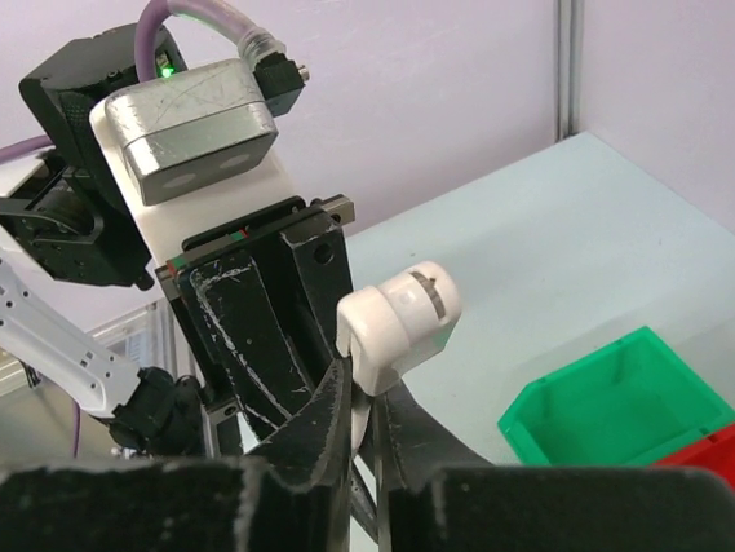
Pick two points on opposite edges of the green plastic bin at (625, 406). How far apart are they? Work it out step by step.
Physical span: about 18.7 cm
Edge pixels: (520, 458), (692, 372)
Apparent span = sqrt((692 - 520)^2 + (458 - 372)^2) = 192 px
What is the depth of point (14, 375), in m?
0.845
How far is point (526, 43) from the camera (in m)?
0.789
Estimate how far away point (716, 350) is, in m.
0.573
